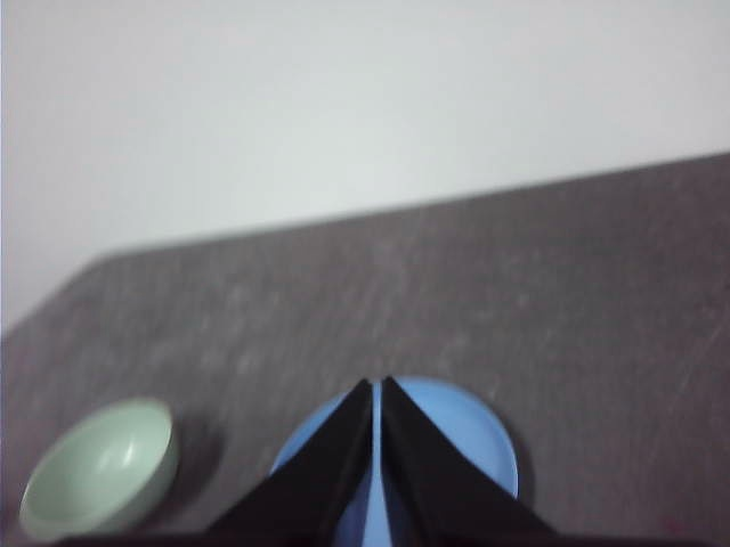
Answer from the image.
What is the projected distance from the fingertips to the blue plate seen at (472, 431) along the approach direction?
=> ~24.5 centimeters.
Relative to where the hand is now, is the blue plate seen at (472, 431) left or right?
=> Right.
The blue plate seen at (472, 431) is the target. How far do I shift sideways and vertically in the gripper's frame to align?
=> 8.1 centimeters right / 20.5 centimeters down.
